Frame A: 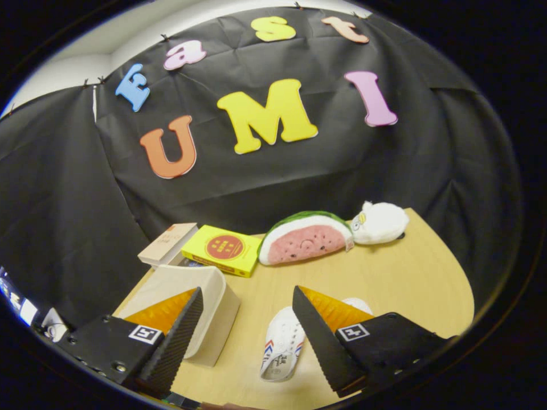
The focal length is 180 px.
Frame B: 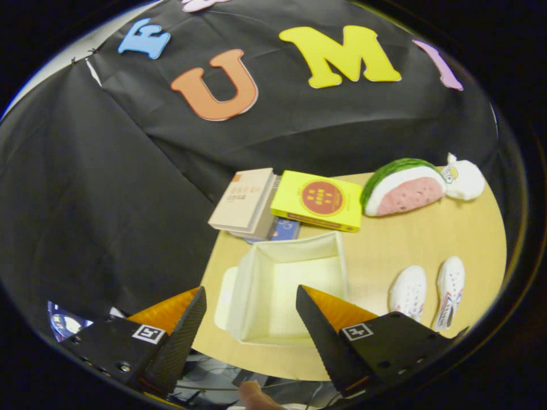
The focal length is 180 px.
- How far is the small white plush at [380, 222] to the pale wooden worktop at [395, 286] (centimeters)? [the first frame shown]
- 20.2 cm
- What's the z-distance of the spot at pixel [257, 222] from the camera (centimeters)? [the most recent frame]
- 53.7 cm
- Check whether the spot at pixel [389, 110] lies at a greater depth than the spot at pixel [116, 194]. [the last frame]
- no
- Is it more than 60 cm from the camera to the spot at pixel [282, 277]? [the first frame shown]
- no
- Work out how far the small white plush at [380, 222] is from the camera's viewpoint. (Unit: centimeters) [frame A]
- 44.3 cm
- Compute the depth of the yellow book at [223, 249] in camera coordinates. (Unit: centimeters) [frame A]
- 56.4 cm
